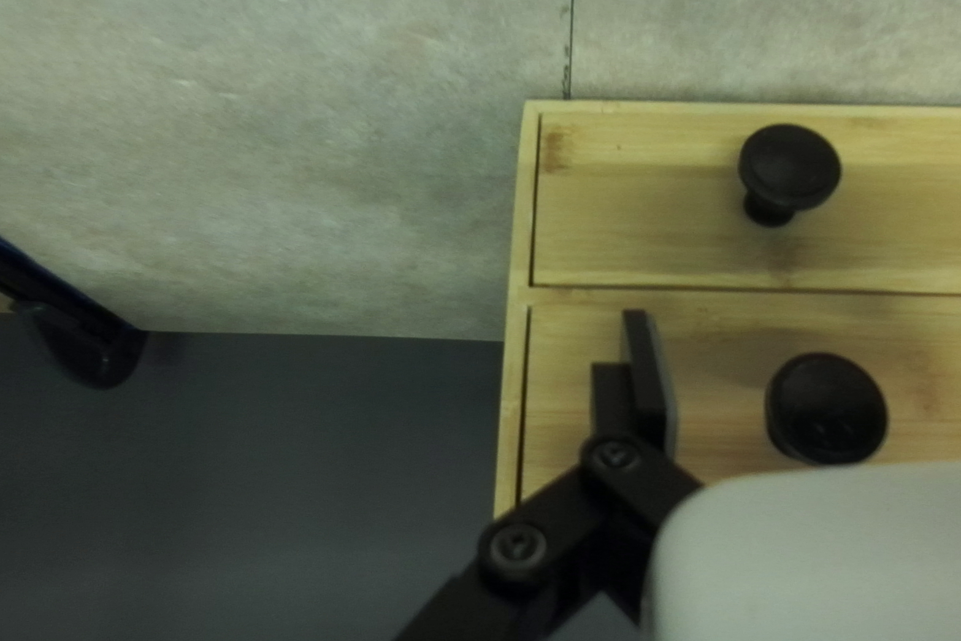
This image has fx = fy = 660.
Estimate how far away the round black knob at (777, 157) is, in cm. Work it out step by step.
Physical size ≈ 3.0 cm
Edge pixels: (761, 128), (806, 209)
Apparent size = √((806 - 761)² + (209 - 128)²) = 93 px
Distance from the camera = focal length × physical size / apparent size = 660 × 3.0 / 93 = 21.3 cm
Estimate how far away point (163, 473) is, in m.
0.465
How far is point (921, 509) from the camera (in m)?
0.075
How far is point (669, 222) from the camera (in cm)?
21.1
